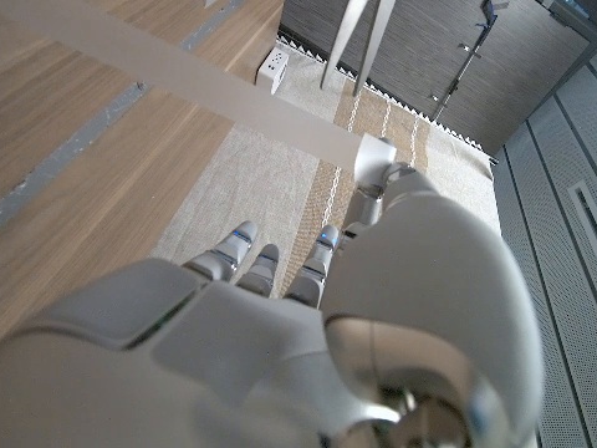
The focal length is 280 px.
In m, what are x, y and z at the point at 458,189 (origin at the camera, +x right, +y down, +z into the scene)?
(0.524, -0.103, 0.845)

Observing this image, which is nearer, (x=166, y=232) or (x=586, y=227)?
(x=166, y=232)

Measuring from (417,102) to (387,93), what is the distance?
3.788 ft

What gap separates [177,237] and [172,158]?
0.460 ft

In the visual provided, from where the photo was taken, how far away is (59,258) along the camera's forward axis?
29.8 centimetres

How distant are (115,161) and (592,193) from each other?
6.263ft

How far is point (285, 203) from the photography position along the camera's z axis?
2.085 feet

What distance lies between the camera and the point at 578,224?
4.036 ft

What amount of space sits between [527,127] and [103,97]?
99.18 inches

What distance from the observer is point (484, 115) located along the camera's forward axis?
1.901 m

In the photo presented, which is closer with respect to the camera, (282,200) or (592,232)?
(282,200)

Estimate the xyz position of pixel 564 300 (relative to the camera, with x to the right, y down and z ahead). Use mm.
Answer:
(1275, 340, 1158)

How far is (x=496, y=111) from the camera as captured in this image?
186.9cm

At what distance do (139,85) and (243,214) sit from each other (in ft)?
0.992

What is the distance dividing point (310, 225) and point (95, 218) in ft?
1.252

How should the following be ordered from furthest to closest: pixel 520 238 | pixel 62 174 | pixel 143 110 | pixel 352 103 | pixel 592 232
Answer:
pixel 520 238, pixel 592 232, pixel 352 103, pixel 143 110, pixel 62 174

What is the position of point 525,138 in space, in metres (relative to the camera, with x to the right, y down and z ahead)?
(1.665, -0.578, 1.841)

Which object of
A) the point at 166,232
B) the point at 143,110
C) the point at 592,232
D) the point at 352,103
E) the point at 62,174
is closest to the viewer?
the point at 62,174

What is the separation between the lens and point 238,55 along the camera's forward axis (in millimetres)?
573

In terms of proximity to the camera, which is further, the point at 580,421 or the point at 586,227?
the point at 586,227

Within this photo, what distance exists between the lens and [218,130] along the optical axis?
61.8cm

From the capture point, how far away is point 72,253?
31.5 cm

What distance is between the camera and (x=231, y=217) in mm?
584
